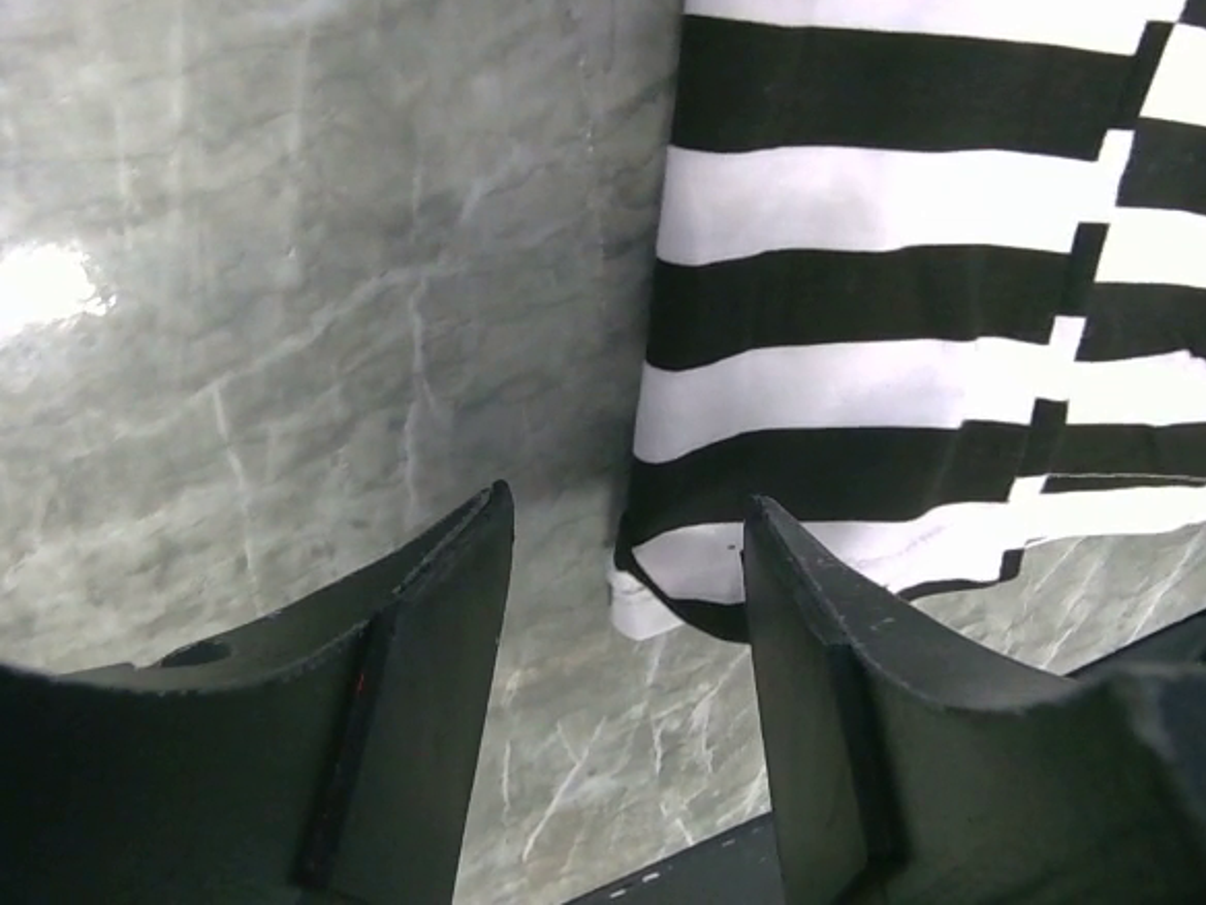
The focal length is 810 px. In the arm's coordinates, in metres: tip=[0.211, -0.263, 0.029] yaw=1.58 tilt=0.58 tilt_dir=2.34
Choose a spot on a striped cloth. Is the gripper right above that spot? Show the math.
Striped cloth: pixel (994, 172)
Spot straight below the gripper: (588, 459)
Gap right in the image ≈ 0.077 m
Gap up in the image ≈ 0.055 m
Image right, in the arm's axes = (cos(yaw), sin(yaw)) = (cos(1.58), sin(1.58)) = (-0.009, 1.000)
Image up, in the arm's axes = (-sin(yaw), cos(yaw)) = (-1.000, -0.009)
Move = gap right × image right + gap up × image up = 0.077 × (-0.009, 1.000) + 0.055 × (-1.000, -0.009) = (-0.056, 0.077) m
Target = tip + move = (0.211, -0.263) + (-0.056, 0.077) = (0.155, -0.186) m
Distance to move = √((-0.056)² + 0.077²) = 0.095 m
Lined up (within 0.02 m)? 0.095 ≥ 0.02, so no
